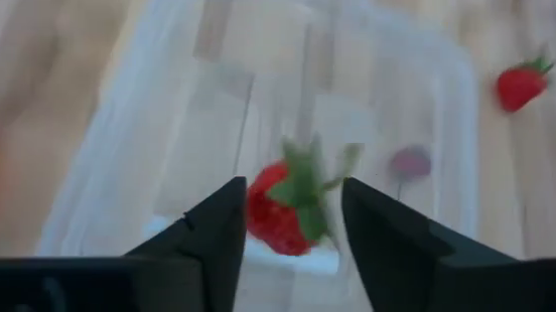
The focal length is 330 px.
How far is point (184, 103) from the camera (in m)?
0.198
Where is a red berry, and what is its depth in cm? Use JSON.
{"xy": [273, 221], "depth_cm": 10.4}
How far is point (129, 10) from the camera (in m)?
0.206
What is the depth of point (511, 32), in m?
0.312
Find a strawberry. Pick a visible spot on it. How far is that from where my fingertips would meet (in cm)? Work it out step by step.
Where the fingertips would meet: at (295, 191), depth ≈ 11.0 cm
Strawberry: at (521, 84), depth ≈ 26.0 cm
Forward = object depth − fingertip depth = 26.0 − 11.0 = 15.0 cm
Right of the fingertips ≈ 19.6 cm
Down from the fingertips ≈ -6.0 cm
Total distance = √(forward² + right² + down²) = √(15.0² + 19.6² + (-6.0)²) = 25.4 cm
